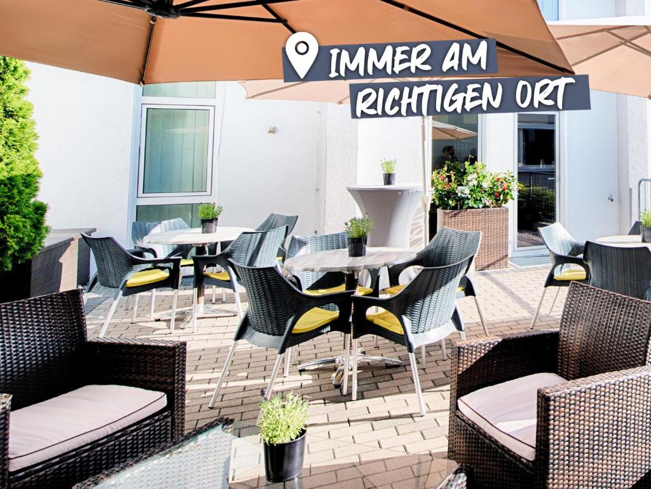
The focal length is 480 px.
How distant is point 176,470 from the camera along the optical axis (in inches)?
56.9

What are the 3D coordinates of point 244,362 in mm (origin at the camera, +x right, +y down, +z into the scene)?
(-643, 936, 3840)

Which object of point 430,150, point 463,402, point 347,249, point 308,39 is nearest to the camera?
point 463,402

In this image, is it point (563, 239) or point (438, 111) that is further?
point (563, 239)

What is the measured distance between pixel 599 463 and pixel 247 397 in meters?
2.12

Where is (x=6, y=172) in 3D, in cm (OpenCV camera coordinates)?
(-215, -48, 325)

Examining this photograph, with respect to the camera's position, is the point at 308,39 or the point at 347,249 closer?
the point at 308,39

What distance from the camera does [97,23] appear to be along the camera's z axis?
2.96 m

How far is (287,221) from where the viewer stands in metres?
5.79

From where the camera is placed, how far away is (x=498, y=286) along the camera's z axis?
21.1 feet

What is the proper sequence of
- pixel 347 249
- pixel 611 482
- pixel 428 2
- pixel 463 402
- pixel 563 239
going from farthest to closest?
1. pixel 563 239
2. pixel 347 249
3. pixel 428 2
4. pixel 463 402
5. pixel 611 482

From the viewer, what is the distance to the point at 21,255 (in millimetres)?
3543

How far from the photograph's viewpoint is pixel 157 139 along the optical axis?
7148mm

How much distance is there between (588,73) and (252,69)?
2992mm

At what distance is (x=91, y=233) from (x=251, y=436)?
4.54m

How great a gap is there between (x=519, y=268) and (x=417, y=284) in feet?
18.0

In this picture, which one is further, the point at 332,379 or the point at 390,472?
the point at 332,379

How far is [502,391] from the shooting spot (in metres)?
2.05

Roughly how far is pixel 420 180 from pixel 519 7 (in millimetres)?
4546

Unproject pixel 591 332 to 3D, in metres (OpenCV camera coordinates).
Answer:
(1.15, 0.38, 2.09)

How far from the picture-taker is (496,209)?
24.1ft

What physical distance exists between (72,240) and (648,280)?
5.56m

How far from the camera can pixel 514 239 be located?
859 centimetres
